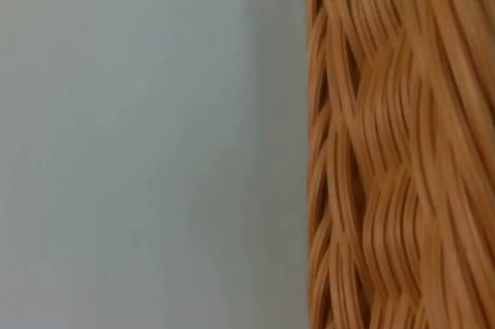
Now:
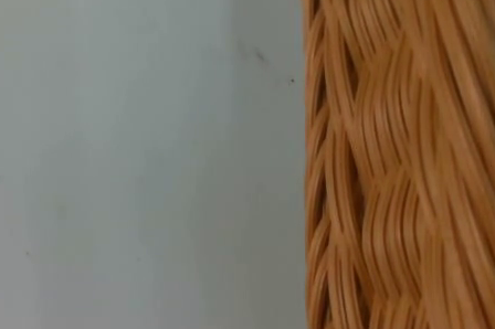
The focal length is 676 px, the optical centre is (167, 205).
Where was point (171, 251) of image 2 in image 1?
[242, 282]
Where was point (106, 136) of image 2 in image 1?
[184, 167]
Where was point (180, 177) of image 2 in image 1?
[253, 210]
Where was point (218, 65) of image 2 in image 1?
[295, 102]
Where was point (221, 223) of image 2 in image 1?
[291, 257]
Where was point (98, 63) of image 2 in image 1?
[180, 97]
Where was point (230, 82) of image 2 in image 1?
[306, 119]
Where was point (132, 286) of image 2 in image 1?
[202, 314]
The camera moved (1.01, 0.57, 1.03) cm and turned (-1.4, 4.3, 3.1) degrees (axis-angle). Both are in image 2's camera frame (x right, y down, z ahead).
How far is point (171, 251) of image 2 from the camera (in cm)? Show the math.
In image 1: (242, 282)
Lens distortion: small
Without the rotation = (242, 282) rotated by (1.4, -4.3, -3.1) degrees = (194, 262)
Parallax in x = 194 − 171 = 23 px
Pixels from centre = 194 − 167 = 27 px
Depth = (focal length × move right − pixels from centre × move ahead) ÷ parallax = (676 × 1.01 − 27 × 1.03) ÷ 23 = (682.76 − 27.81) ÷ 23 = 654.95 ÷ 23 = 28.5 cm
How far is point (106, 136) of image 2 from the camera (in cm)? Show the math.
In image 1: (184, 167)
Lens distortion: small
Without the rotation = (184, 167) rotated by (1.4, -4.3, -3.1) degrees = (131, 151)
Parallax in x = 131 − 106 = 25 px
Pixels from centre = 131 − 167 = -36 px
Depth = (focal length × move right − pixels from centre × move ahead) ÷ parallax = (676 × 1.01 − (-36) × 1.03) ÷ 25 = (682.76 − (-37.08)) ÷ 25 = 719.84 ÷ 25 = 28.8 cm
